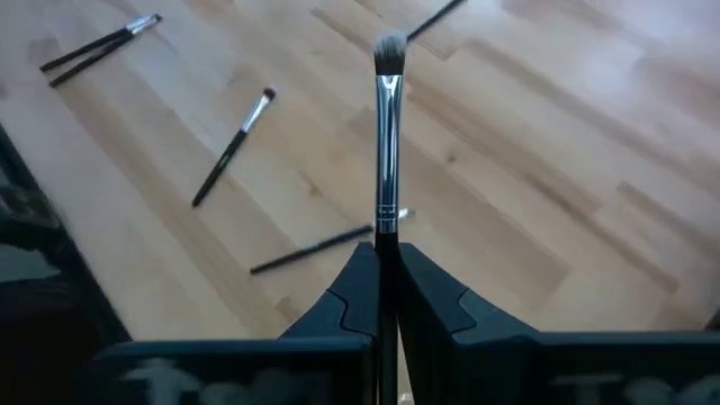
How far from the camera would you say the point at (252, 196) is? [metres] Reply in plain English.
The z-distance from the camera to the point at (252, 196) is 0.320 metres.
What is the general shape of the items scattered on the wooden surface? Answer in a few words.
long and thin
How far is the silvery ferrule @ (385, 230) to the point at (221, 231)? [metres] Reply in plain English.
Measured point to point, the silvery ferrule @ (385, 230) and the point at (221, 231) are 0.244 metres apart.
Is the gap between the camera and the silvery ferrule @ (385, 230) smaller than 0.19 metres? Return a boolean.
true
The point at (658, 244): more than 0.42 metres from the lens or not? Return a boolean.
false
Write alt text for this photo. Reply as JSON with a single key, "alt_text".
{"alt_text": "A black gripper holds a makeup brush upright above a light wooden surface where more brushes lie scattered."}
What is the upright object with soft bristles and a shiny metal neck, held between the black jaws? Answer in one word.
brush
